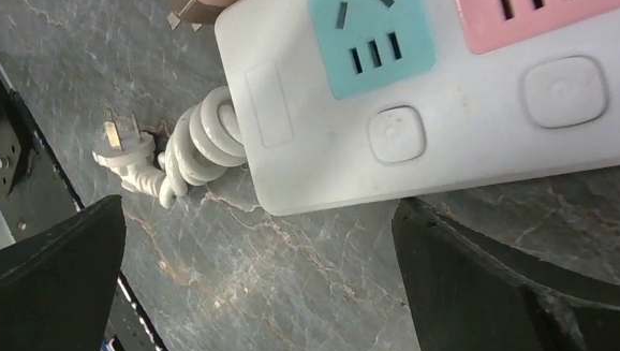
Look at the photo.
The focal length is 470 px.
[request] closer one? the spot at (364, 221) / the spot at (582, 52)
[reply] The spot at (582, 52)
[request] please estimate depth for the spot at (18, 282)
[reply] 8.0 centimeters
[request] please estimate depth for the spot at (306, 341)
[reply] 21.2 centimeters
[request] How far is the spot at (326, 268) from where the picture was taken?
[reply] 19.7 centimeters
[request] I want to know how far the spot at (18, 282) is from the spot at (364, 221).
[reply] 12.6 centimeters
